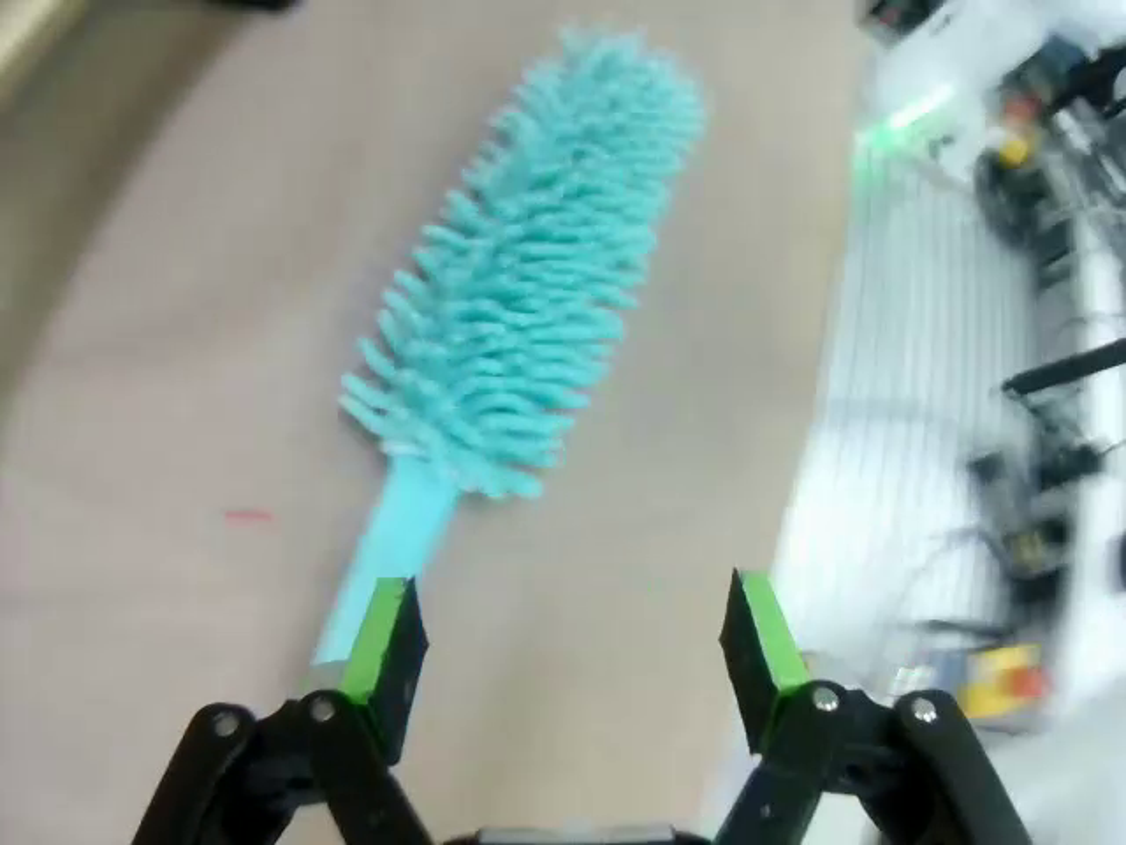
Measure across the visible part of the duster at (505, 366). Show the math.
Actual span ≈ 12.0 cm
Edge pixels: (382, 299), (581, 407)
Span in the image = √((581 - 382)² + (407 - 299)²) = 226 px
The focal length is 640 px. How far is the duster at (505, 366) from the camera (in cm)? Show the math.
Distance = focal length × actual span / span in the image = 640 × 12.0 / 226 = 34.0 cm
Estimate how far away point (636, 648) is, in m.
0.335
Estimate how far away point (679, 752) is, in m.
0.333
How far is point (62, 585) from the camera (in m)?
0.242
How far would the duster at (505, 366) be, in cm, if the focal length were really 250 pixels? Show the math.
Distance = focal length × actual span / span in the image = 250 × 12.0 / 226 = 13.3 cm
